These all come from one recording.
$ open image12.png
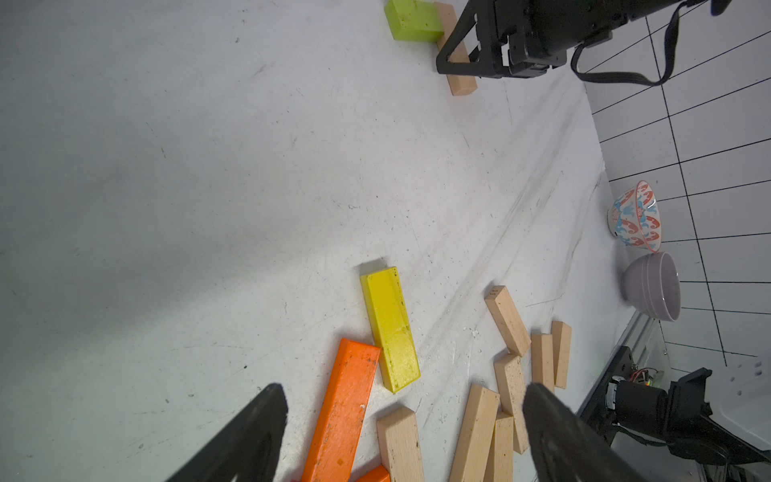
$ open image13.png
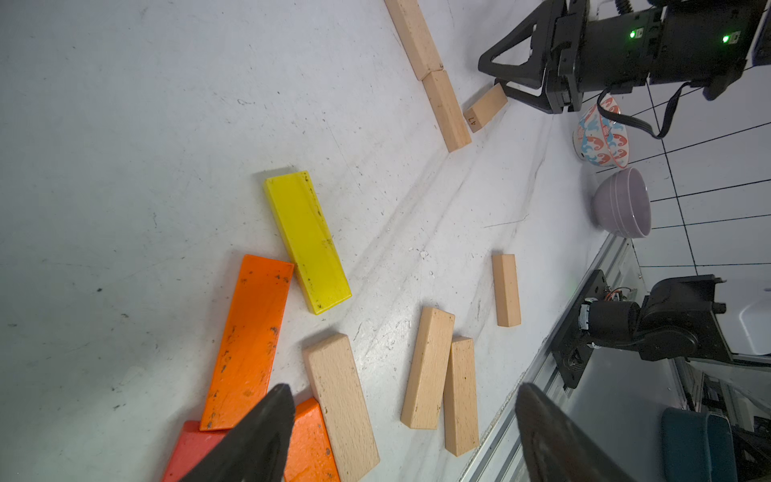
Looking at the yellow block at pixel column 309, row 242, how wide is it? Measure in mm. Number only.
30

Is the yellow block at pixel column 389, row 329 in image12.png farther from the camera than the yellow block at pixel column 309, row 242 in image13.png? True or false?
True

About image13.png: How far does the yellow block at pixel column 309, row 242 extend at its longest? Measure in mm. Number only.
89

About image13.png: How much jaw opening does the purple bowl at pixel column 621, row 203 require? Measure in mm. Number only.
110

